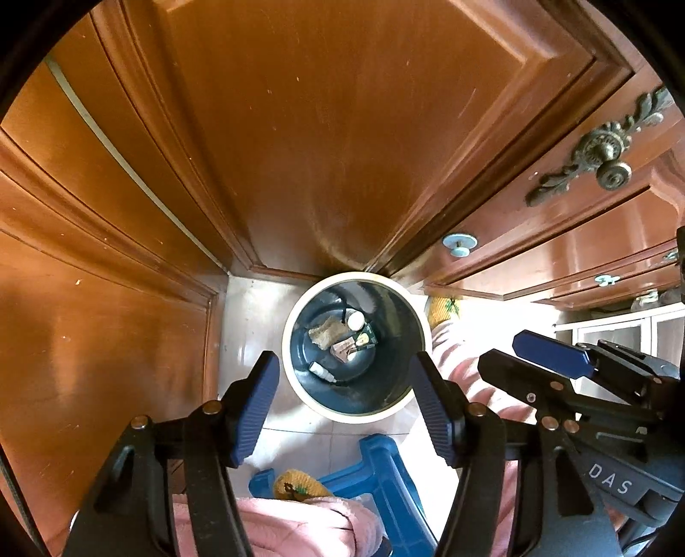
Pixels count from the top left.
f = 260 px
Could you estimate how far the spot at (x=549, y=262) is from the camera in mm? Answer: 312
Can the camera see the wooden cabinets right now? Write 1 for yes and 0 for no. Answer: 1
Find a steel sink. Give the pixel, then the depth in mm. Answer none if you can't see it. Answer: none
